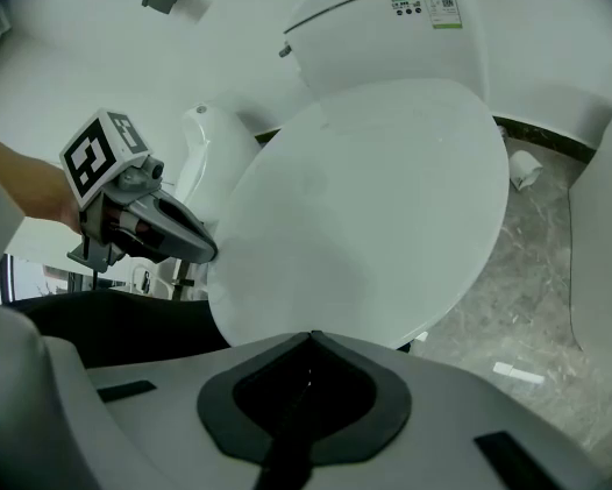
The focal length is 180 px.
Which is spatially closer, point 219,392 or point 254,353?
point 219,392

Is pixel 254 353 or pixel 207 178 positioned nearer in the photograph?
pixel 254 353

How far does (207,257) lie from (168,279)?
916 mm

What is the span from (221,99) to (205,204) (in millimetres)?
713

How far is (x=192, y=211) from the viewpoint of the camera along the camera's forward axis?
87.9 centimetres

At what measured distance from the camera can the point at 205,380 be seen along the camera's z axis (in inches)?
2.04

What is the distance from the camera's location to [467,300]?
42.4 centimetres

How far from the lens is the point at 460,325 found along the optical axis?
415mm

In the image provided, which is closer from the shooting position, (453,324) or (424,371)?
(424,371)

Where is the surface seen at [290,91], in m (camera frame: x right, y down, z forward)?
(-0.085, -0.778, 0.727)

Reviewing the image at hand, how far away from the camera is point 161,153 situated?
1.120m

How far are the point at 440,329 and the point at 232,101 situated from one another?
156.1 cm

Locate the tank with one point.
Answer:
[386, 22]

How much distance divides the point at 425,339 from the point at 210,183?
3.773 feet

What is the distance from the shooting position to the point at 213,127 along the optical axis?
724 millimetres

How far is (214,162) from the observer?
0.797m

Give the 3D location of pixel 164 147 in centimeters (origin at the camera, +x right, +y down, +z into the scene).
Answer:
(-116.4, -80.1, 112.1)

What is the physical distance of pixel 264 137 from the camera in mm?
1243
